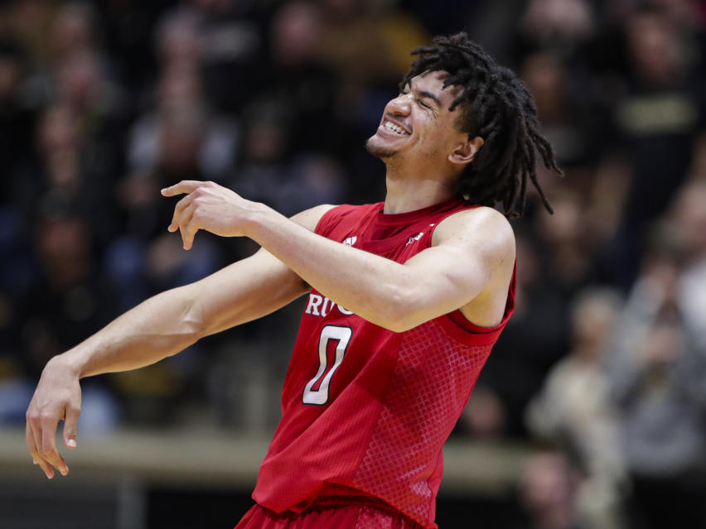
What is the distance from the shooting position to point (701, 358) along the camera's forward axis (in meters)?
16.0

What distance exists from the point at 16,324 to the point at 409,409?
12509mm

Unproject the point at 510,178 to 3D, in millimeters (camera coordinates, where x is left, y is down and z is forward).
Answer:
(-646, -353, 9055)

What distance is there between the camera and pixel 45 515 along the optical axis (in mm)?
17858

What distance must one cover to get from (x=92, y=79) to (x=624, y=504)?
32.9 ft

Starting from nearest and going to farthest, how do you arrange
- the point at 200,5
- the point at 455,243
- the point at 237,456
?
the point at 455,243 < the point at 237,456 < the point at 200,5

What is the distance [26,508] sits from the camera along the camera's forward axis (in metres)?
17.9

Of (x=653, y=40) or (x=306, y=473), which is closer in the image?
(x=306, y=473)

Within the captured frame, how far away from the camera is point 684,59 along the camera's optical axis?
769 inches

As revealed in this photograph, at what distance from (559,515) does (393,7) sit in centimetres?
1041

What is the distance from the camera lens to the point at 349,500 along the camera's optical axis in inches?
322

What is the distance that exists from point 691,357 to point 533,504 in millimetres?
1784

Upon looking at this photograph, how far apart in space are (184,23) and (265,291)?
15.4 m

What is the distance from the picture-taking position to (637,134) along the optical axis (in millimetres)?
19392

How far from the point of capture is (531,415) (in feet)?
59.4

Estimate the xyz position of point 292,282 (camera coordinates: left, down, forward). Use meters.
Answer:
(0.25, 0.08, 9.30)

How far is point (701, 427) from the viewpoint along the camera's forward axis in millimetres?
15822

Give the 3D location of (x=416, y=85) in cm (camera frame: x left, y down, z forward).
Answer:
(-26, -74, 913)

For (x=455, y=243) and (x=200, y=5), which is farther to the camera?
(x=200, y=5)

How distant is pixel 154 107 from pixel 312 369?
49.8 feet

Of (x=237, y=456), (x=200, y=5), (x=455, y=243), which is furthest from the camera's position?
(x=200, y=5)

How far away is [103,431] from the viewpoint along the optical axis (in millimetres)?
18514

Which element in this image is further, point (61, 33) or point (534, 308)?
point (61, 33)
